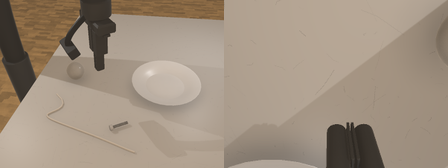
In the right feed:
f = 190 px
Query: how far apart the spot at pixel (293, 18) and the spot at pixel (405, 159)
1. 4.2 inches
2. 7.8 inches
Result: 2. 7.8 inches
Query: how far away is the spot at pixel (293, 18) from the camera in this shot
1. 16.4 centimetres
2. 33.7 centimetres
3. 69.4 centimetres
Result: 1. 16.4 centimetres
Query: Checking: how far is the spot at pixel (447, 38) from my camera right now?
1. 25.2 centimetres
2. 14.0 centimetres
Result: 2. 14.0 centimetres
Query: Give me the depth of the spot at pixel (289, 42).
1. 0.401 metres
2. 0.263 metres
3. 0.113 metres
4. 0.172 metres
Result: 4. 0.172 metres
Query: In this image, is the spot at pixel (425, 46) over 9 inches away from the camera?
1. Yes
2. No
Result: 2. No
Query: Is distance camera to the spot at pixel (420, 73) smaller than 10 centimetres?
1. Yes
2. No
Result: 2. No
